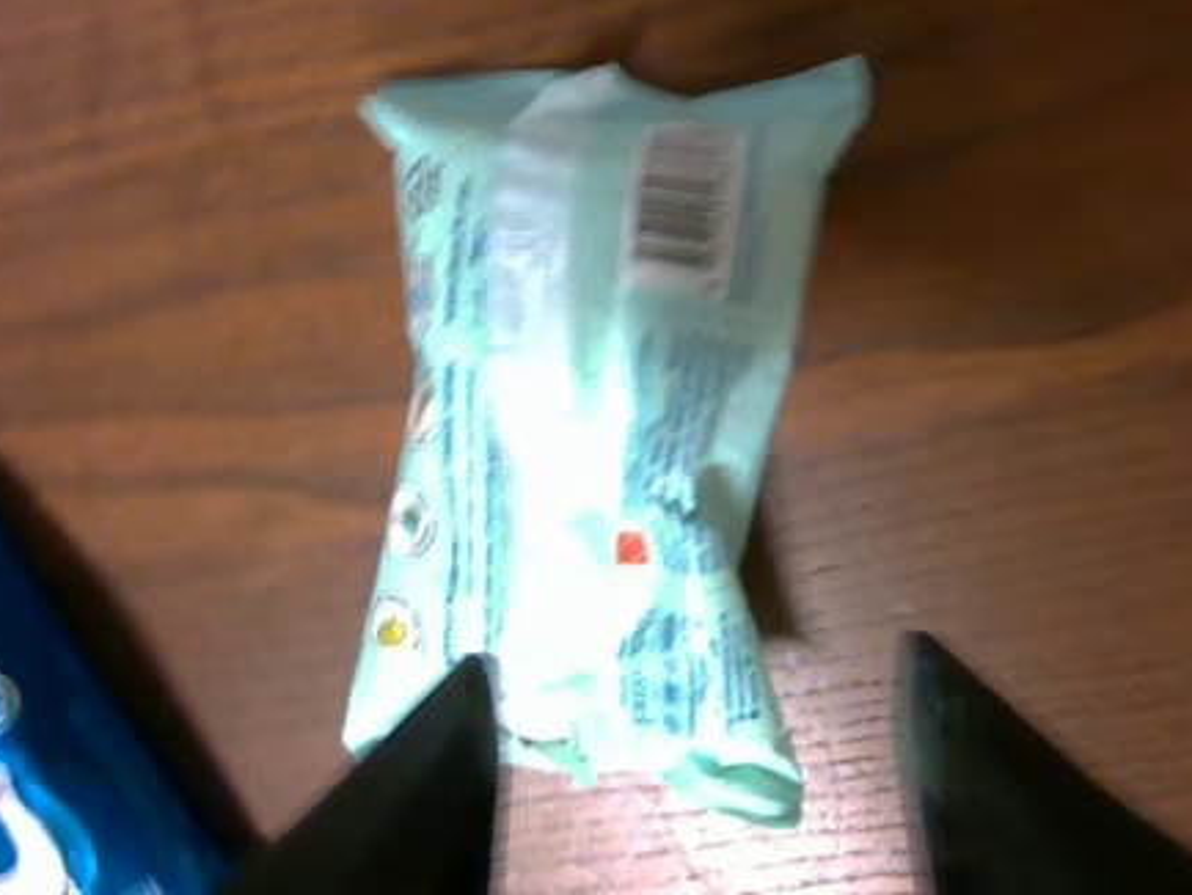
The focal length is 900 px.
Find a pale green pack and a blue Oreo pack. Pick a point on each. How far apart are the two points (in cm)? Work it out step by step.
Pale green pack: pixel (609, 202), depth ≈ 13.5 cm
Blue Oreo pack: pixel (39, 811), depth ≈ 16.5 cm
Offset across the image ≈ 15.2 cm
Depth offset = 16.5 - 13.5 = 3.0 cm
Straight-line distance = √(offset across the image² + depth offset²) = √(15.2² + 3.0²) = 15.5 cm
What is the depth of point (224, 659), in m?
0.185
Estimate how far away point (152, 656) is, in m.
0.187
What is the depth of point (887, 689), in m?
0.171
